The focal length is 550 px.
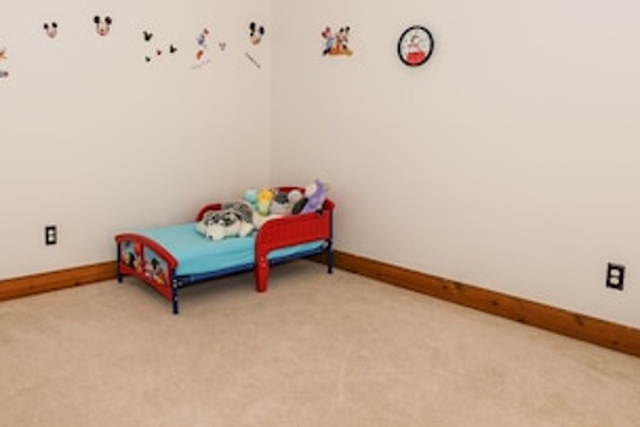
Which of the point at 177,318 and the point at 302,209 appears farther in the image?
the point at 302,209

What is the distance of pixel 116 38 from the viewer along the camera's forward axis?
143 inches

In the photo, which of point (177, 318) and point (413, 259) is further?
point (413, 259)

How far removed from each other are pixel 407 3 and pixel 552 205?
1593 millimetres

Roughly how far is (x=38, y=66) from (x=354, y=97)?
2256mm

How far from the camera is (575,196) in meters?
3.29

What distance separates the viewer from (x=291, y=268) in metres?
4.41

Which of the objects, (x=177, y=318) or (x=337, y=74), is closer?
(x=177, y=318)

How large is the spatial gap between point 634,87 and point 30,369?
3.30 m

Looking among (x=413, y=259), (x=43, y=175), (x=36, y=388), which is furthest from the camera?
(x=413, y=259)

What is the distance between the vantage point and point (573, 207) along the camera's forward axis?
10.9 feet

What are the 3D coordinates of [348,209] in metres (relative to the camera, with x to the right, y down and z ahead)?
(0.18, -0.05, 4.36)

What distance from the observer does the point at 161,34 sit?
3877 millimetres

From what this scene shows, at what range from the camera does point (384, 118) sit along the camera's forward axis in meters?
4.03

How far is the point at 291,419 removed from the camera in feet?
7.67

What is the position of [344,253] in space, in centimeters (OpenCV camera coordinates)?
(15, 29, 444)

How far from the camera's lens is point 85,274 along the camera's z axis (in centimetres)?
370

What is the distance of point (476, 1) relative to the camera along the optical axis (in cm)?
348

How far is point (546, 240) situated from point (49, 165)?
10.2ft

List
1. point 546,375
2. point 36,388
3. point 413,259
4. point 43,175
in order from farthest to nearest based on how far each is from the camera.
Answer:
point 413,259 > point 43,175 > point 546,375 > point 36,388

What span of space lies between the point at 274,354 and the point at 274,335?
0.23m

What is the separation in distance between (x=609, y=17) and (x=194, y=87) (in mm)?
2709

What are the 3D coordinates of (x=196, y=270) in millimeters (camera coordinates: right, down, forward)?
(-786, 344, 3391)
